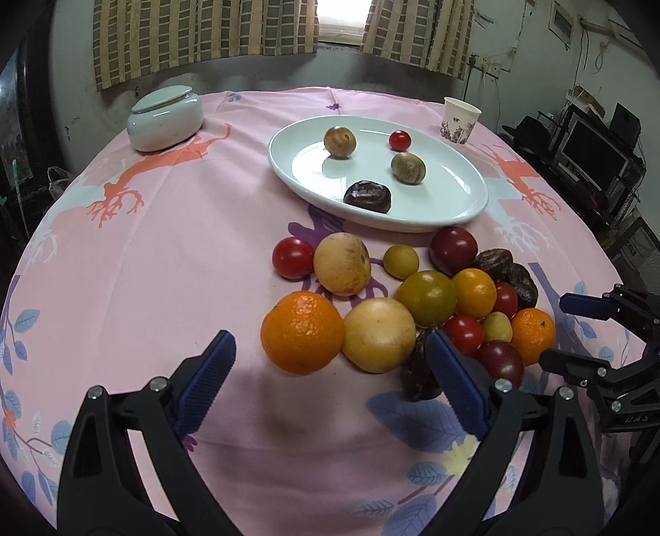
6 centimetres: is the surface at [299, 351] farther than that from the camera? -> yep
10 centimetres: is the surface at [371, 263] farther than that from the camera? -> yep
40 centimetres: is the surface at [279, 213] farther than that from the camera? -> nope
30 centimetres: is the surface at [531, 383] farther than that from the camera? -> nope
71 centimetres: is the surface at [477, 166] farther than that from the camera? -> nope
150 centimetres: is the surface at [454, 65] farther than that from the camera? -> nope
